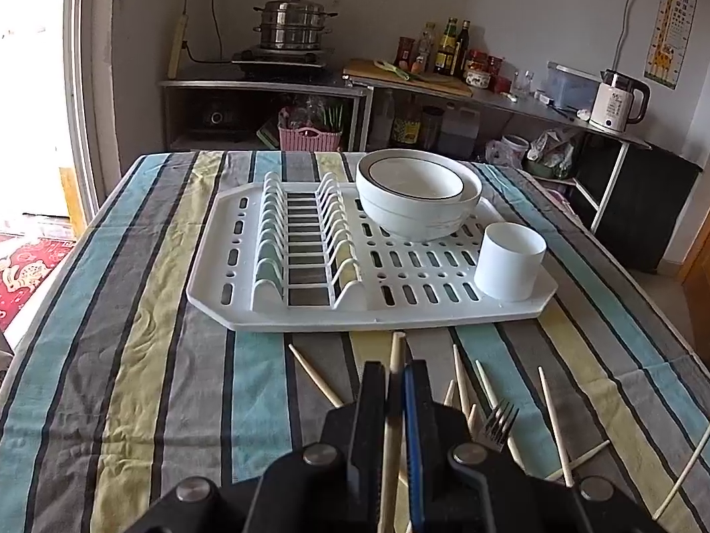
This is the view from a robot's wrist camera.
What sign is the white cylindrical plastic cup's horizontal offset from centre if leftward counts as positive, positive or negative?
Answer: negative
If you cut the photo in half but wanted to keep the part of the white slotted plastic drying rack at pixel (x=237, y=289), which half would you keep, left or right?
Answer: left
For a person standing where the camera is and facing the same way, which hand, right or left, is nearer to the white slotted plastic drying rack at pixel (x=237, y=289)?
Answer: left
